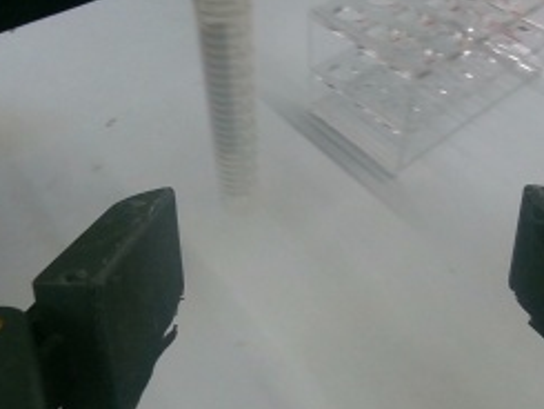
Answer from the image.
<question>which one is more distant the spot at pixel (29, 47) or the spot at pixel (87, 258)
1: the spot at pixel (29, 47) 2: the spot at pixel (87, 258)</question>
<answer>1</answer>
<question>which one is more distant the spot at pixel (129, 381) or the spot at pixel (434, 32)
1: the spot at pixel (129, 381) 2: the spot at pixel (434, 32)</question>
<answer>2</answer>
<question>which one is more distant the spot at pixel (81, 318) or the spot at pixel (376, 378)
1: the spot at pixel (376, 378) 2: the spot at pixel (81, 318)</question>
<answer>1</answer>
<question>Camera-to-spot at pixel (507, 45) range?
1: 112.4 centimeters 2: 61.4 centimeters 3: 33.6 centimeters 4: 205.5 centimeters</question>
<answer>3</answer>
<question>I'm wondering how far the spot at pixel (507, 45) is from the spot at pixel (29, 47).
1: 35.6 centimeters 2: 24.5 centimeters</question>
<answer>1</answer>
